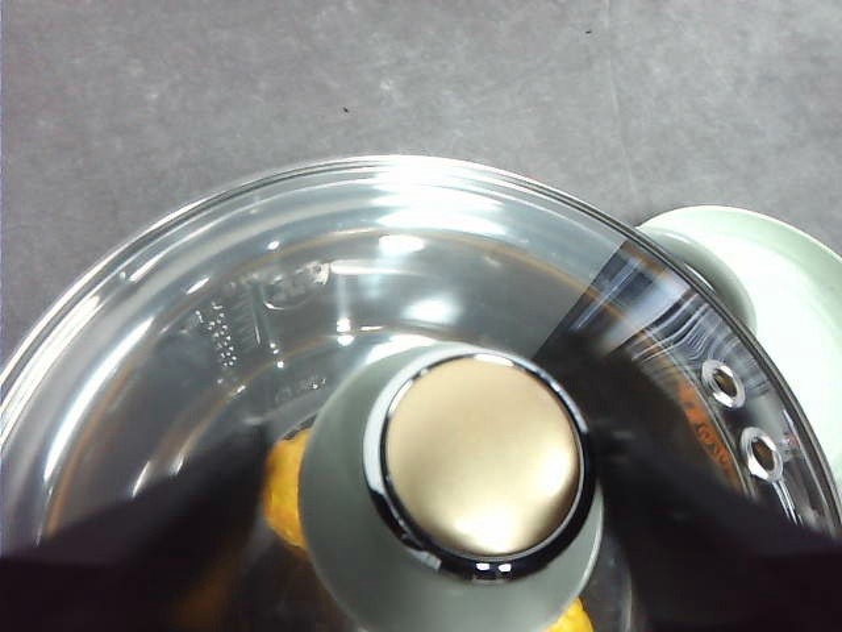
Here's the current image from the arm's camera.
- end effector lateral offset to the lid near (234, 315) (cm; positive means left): 6.9
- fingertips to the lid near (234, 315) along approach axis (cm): 8.3
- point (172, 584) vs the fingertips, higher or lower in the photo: lower
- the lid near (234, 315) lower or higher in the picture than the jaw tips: higher
